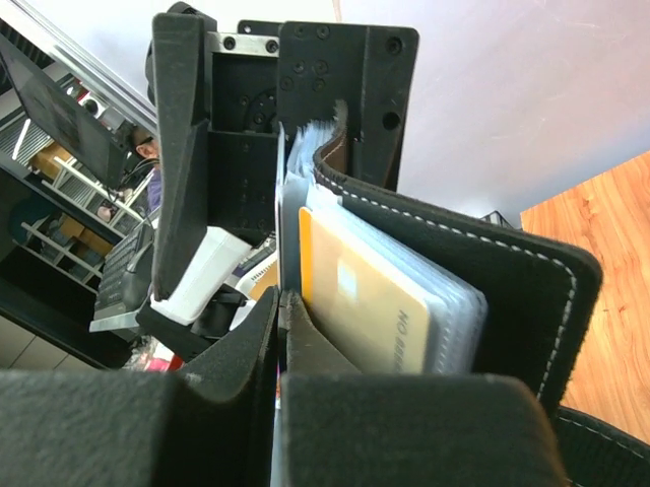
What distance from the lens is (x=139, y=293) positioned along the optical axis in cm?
58.3

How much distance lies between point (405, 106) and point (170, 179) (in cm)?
10.2

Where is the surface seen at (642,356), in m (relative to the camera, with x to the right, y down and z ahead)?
(0.296, 0.106, 0.422)

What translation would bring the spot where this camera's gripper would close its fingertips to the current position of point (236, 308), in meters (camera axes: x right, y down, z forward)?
(-0.092, 0.060, 0.369)

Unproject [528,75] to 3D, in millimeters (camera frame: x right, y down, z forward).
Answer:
(256, -212, 561)

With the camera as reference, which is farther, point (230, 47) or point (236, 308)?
point (236, 308)

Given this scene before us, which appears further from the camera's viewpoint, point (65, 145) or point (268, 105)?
point (65, 145)

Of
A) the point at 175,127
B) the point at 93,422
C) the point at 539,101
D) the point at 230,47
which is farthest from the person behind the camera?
the point at 539,101

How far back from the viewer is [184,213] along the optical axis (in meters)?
0.163

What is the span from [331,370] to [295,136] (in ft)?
0.474

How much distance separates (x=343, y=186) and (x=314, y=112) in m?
0.104

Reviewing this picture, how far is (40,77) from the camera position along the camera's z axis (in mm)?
527

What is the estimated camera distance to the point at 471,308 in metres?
0.078

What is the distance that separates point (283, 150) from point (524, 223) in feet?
1.773

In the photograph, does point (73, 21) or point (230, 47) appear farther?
point (73, 21)

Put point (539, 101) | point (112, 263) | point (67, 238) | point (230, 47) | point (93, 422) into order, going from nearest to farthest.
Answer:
point (93, 422)
point (230, 47)
point (539, 101)
point (112, 263)
point (67, 238)

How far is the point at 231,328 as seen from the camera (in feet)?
1.662

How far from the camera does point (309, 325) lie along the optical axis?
4.20 inches

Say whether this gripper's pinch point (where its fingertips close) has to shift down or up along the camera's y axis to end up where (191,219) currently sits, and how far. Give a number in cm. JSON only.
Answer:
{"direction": "up", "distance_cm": 2.8}

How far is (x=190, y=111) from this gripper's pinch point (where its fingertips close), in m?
0.088

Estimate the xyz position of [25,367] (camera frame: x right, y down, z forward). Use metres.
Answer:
(-2.597, 1.081, 3.624)

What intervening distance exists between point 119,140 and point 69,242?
422.0 cm

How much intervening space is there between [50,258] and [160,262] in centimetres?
469.8

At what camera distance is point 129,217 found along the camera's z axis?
4.069 meters

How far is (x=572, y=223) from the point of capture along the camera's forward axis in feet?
1.907

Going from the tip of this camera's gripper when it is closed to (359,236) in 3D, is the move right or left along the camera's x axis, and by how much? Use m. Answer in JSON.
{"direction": "right", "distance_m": 0.022}

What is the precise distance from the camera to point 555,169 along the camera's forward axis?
25.24 inches
